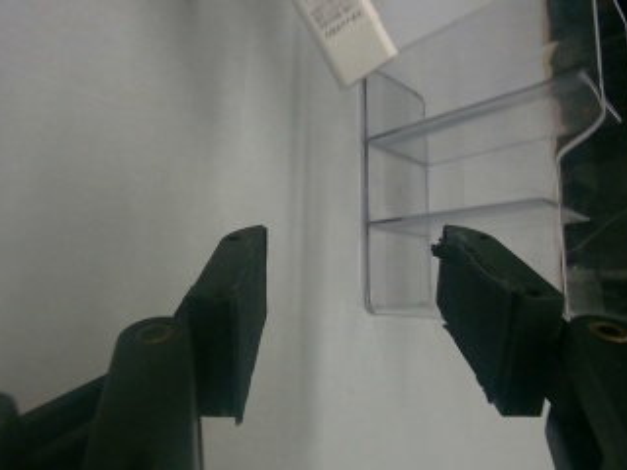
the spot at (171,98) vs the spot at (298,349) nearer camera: the spot at (171,98)
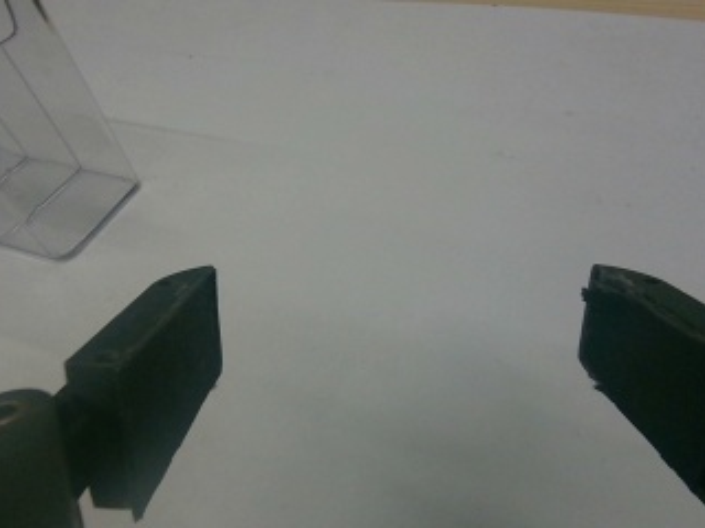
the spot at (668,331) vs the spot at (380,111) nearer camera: the spot at (668,331)
